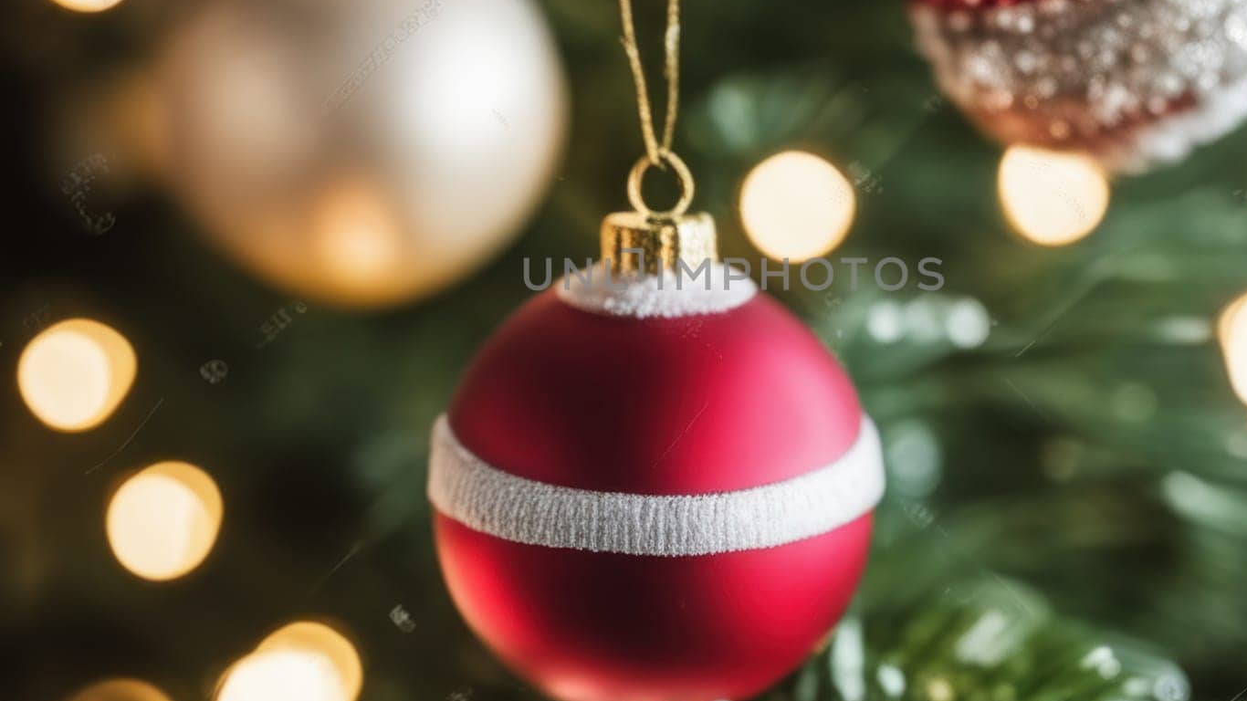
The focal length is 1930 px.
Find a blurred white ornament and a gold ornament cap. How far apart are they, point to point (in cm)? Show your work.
Blurred white ornament: at (364, 110), depth ≈ 33.0 cm
Gold ornament cap: at (657, 229), depth ≈ 29.2 cm
Offset across the image ≈ 5.6 cm
Depth offset = 33.0 - 29.2 = 3.8 cm
Total distance = √(offset across the image² + depth offset²) = √(5.6² + 3.8²) = 6.8 cm
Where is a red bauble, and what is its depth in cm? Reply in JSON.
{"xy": [654, 496], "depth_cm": 27.2}
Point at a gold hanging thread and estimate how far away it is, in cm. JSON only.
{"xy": [644, 223], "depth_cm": 29.4}
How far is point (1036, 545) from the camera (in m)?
0.396
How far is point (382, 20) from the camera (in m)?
0.330
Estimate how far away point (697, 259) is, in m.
0.294
